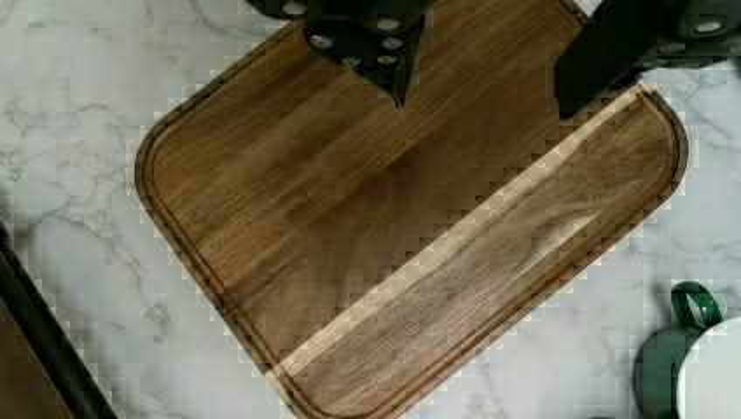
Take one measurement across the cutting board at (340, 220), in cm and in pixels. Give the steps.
Actual size ≈ 35.4 cm
Edge pixels: (221, 312), (560, 51)
Size in pixels = √((560 - 221)² + (312 - 51)²) = 428 px
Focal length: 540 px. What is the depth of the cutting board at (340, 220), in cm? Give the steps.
Depth = focal length · actual size / size in pixels = 540 · 35.4 / 428 = 44.7 cm
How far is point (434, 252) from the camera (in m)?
0.44
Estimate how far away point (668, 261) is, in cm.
44.0
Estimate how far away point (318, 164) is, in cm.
45.1
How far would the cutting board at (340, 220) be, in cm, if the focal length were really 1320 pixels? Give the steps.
Depth = focal length · actual size / size in pixels = 1320 · 35.4 / 428 = 109.2 cm
